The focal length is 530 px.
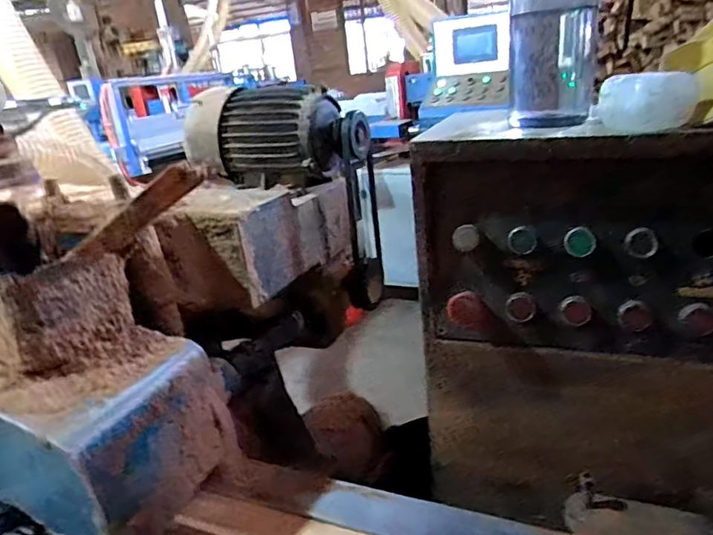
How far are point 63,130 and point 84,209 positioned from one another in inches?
42.61

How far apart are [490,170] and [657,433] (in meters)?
0.368

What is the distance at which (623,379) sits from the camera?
0.565 meters

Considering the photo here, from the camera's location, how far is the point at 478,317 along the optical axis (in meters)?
0.550

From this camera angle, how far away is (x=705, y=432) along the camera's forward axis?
568mm

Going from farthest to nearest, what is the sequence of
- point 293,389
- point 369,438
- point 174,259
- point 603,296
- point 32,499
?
1. point 293,389
2. point 369,438
3. point 174,259
4. point 32,499
5. point 603,296

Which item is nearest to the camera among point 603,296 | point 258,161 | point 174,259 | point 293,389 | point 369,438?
point 603,296

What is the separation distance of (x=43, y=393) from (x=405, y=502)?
40.3 centimetres

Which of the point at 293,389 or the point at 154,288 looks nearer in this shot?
the point at 154,288

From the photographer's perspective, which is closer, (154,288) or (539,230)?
(539,230)

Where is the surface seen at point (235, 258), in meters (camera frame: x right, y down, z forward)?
(-0.162, -0.012, 0.722)

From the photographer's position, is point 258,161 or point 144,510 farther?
point 258,161

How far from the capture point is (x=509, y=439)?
63.0cm

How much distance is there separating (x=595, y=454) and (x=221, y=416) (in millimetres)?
475

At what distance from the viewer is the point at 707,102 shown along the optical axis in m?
0.445

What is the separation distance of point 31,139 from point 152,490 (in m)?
0.965

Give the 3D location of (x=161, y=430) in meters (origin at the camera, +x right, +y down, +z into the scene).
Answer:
(-0.205, 0.173, 0.568)

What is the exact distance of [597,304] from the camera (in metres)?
0.518

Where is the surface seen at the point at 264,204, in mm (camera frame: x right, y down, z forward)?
(-128, -88, 750)

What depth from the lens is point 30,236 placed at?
68.6 cm

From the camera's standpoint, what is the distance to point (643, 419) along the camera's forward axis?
1.926 feet

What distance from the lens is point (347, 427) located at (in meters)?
1.225

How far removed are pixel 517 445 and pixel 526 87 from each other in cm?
41.2
